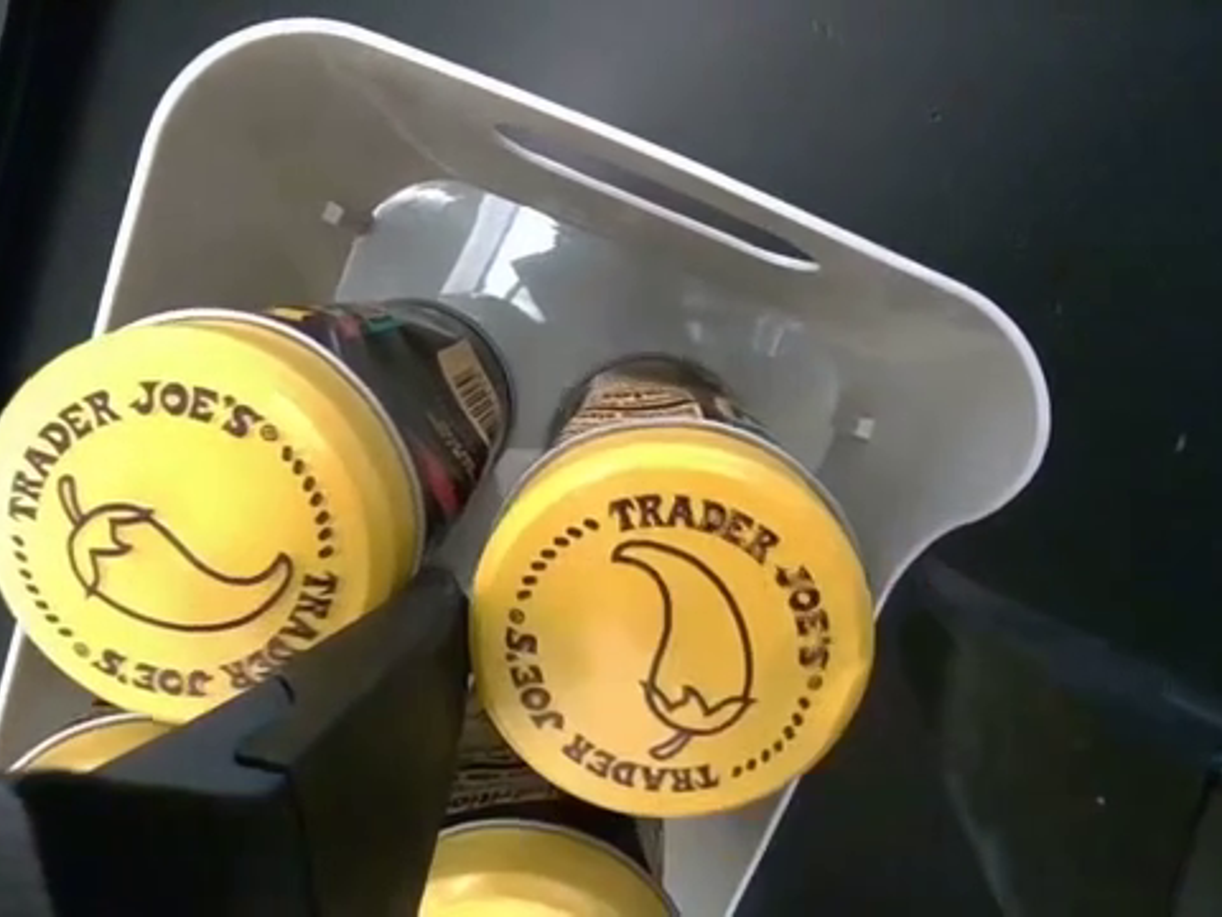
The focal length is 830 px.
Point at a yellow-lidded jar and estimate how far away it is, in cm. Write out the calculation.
Pixel: (668, 610)
Edge pixels: (472, 617), (871, 617)
Apparent span = 871 − 472 = 399 px
Actual span ≈ 4.5 cm
Distance from the camera = focal length × actual span ÷ apparent span = 830 × 4.5 ÷ 399 = 9.4 cm
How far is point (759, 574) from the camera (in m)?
0.090
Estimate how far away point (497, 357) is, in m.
0.191
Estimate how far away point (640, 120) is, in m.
0.190
